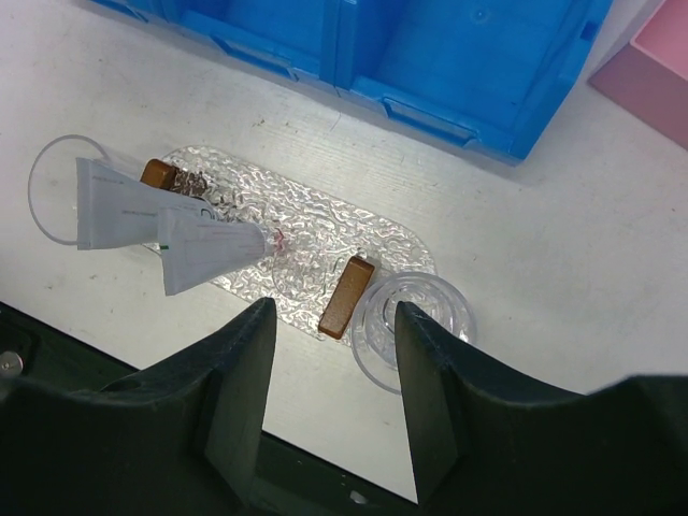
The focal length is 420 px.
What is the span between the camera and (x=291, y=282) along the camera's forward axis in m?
0.386

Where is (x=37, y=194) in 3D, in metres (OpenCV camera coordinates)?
(-0.240, -0.049, 0.330)

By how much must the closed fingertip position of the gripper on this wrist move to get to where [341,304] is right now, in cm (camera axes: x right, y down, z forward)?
(0.3, 1.5, 14.8)

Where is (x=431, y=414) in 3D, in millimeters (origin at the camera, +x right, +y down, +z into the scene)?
(19, 33, 89)

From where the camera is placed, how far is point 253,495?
40.1 cm

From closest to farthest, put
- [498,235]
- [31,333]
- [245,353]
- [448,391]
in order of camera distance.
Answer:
[448,391], [245,353], [498,235], [31,333]

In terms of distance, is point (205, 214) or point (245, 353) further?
point (205, 214)

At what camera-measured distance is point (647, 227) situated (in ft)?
1.115

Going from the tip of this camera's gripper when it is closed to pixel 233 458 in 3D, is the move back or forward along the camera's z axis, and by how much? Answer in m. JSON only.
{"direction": "back", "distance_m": 0.059}

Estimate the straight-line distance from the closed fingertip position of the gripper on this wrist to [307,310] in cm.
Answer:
23.9

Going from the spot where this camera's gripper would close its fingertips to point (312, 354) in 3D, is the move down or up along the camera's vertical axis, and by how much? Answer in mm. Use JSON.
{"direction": "down", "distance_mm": 71}

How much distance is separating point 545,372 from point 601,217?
0.137 m

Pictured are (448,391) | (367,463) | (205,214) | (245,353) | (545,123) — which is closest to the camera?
(448,391)

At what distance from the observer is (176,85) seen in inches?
15.77

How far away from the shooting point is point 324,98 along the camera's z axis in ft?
1.243

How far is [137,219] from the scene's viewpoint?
0.257m

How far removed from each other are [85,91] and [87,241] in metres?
0.274

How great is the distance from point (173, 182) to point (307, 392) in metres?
0.218

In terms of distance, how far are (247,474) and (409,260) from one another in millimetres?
281

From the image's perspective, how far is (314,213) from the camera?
0.381 metres

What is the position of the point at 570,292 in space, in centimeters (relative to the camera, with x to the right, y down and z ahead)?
(19.0, 3.0, 35.0)

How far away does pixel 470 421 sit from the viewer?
0.212ft

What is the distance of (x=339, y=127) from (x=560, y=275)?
228mm

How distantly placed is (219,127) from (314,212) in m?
0.122

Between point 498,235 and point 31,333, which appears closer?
point 498,235

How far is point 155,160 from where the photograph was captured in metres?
0.321

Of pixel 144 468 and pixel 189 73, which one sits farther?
pixel 189 73
